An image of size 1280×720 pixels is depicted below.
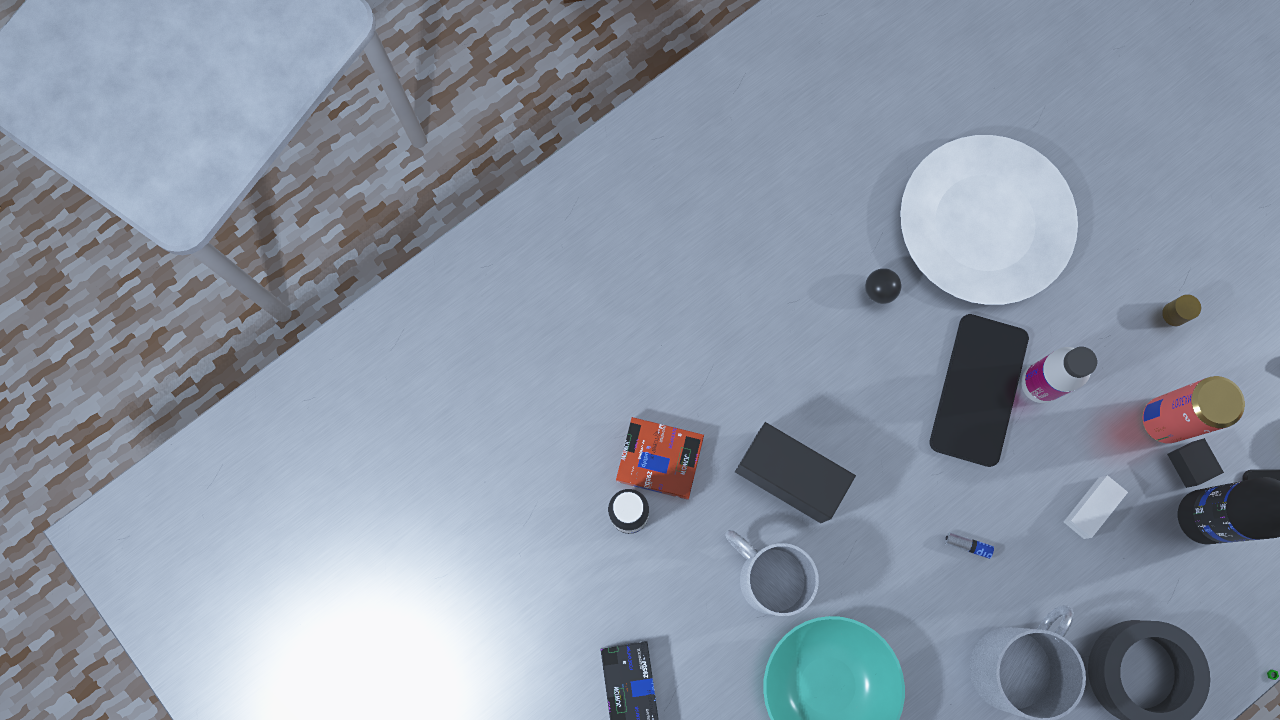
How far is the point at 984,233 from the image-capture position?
1410 mm

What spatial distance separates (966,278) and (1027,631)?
39.7 cm

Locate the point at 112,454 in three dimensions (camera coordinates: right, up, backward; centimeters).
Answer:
(-87.6, -15.7, -206.0)

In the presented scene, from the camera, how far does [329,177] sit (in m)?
2.150

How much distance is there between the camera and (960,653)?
1326 mm

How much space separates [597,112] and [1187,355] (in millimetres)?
1127

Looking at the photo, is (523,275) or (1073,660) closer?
(1073,660)

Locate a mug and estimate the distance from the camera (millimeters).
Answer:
[776, 577], 1338 millimeters

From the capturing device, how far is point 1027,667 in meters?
1.320

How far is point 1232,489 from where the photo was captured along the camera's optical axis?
1.243 m

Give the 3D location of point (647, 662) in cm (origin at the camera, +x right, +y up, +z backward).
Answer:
(0.8, -31.5, -129.0)

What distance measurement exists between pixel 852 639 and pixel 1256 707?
1044mm

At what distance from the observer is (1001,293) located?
138.5 cm

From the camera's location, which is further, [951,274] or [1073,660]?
[951,274]

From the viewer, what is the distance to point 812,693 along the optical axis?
4.315ft

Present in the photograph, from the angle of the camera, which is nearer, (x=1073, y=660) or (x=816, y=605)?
(x=1073, y=660)

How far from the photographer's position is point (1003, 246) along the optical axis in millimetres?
1407

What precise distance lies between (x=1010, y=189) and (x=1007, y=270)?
0.317ft
